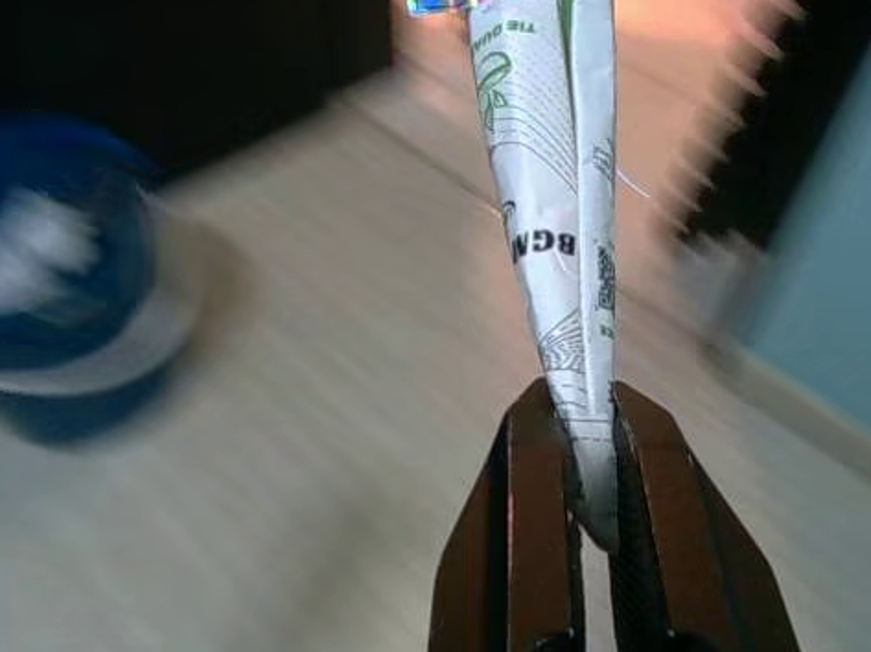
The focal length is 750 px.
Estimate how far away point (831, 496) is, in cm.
97.2
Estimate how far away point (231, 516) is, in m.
0.886
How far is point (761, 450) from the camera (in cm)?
101.1
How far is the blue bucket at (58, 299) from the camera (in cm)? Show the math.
Actual span ≈ 39.3 cm
Edges: (58, 118), (58, 442)
Span in pixels = 442 − 118 = 324 px
Distance from the camera = focal length × actual span ÷ span in pixels = 750 × 39.3 ÷ 324 = 91.0 cm
